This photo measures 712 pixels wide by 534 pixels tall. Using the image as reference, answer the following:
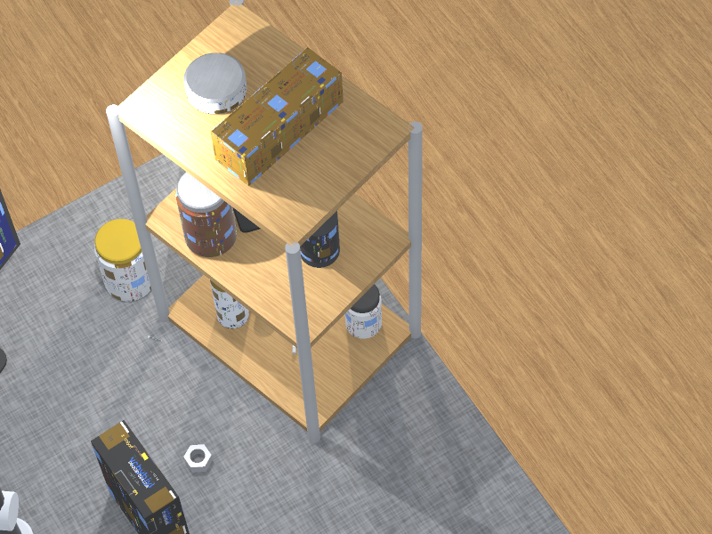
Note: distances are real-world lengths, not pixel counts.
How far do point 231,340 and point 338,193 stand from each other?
0.633 m

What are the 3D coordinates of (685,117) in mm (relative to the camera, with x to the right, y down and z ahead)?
(773, -352, 4331)

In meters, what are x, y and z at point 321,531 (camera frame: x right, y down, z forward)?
(-0.054, 0.415, 2.895)

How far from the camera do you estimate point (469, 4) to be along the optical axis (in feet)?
14.796

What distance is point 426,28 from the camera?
4.477 m

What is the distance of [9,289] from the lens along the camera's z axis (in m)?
3.126

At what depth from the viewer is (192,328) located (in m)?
3.061

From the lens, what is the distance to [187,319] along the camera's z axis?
10.070ft

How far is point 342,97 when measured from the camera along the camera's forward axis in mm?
2545

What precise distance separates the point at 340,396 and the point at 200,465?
25.2cm

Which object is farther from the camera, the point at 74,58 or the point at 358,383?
the point at 74,58

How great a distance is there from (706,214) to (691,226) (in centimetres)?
4.6

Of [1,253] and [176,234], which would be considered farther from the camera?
[1,253]

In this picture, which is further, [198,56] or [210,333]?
[210,333]

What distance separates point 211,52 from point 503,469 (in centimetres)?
83.3

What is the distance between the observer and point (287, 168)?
8.220 feet

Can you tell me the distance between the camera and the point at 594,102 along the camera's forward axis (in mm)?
4357
